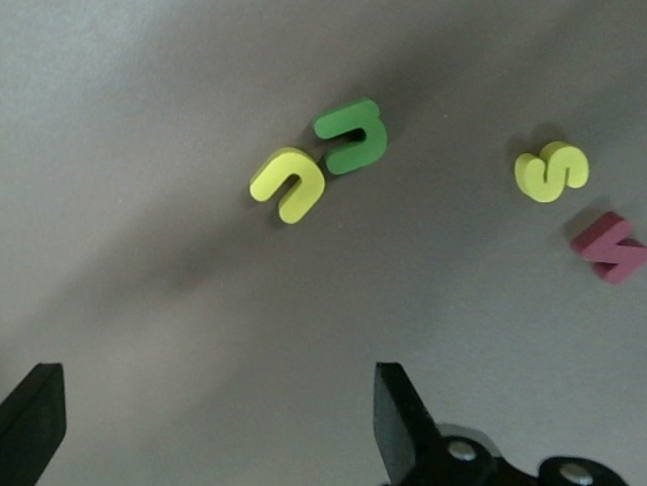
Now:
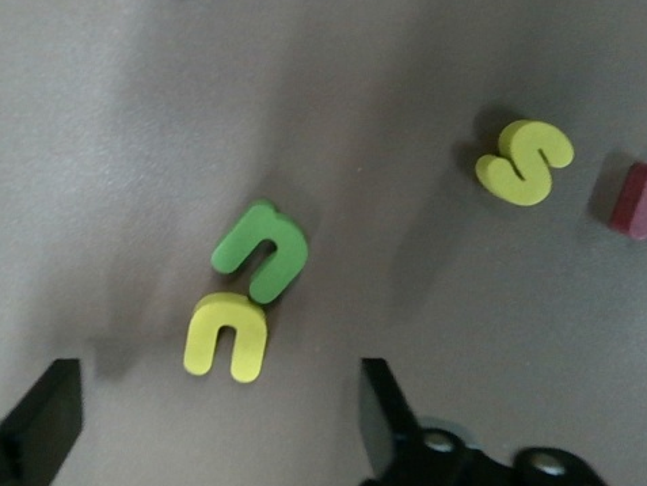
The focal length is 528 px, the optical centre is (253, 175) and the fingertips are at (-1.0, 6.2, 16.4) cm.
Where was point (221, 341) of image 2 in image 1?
[285, 185]
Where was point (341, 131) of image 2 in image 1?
[451, 82]
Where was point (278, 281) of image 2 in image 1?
[351, 163]
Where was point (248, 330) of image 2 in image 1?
[309, 187]
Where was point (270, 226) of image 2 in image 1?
[370, 120]
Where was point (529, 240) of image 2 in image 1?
[518, 226]
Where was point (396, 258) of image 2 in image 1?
[431, 191]
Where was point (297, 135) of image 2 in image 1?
[422, 68]
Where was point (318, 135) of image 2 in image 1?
[435, 76]
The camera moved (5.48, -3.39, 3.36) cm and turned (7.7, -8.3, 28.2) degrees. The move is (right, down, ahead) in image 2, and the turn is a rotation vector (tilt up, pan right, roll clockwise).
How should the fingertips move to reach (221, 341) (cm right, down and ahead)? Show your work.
Same point in image 1: (285, 185)
Lens distortion: small
Without the rotation = (285, 185) rotated by (-7.7, 8.3, -28.2) degrees = (379, 219)
Parallax in x = 379 − 221 = 158 px
Pixels from centre = 379 − 253 = 126 px
Depth = (focal length × move right − pixels from centre × move ahead) / parallax = (528 × 5.48 − 126 × 3.36) / 158 = (2893.44 − 423.36) / 158 = 2470.08 / 158 = 15.6 cm
Right of the camera = (x − centre x) × depth / focal length = (221 − 253) × 15.6 / 528 = -0.9 cm
Down from the camera = (y − centre y) × depth / focal length = (341 − 175) × 15.6 / 528 = 4.9 cm
Offset = (right, down, depth) − fingertips = (-0.9, 4.9, 15.6) − (-1.0, 6.2, 16.4) = (0.1, -1.3, -0.8) cm
Between the fingers? maybe
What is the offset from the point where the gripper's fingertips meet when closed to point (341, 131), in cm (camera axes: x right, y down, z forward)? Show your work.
Same point in image 1: (451, 82)
Lens distortion: small
Without the rotation = (451, 82) rotated by (-7.7, 8.3, -28.2) degrees = (480, 44)
Parallax in x = 480 − 341 = 139 px
Pixels from centre = 480 − 253 = 227 px
Depth = (focal length × move right − pixels from centre × move ahead) / parallax = (528 × 5.48 − 227 × 3.36) / 139 = (2893.44 − 762.72) / 139 = 2130.72 / 139 = 15.3 cm
Right of the camera = (x − centre x) × depth / focal length = (341 − 253) × 15.3 / 528 = 2.6 cm
Down from the camera = (y − centre y) × depth / focal length = (131 − 175) × 15.3 / 528 = -1.3 cm
Offset = (right, down, depth) − fingertips = (2.6, -1.3, 15.3) − (-1.0, 6.2, 16.4) = (3.6, -7.5, -1.1) cm
Between the fingers? no
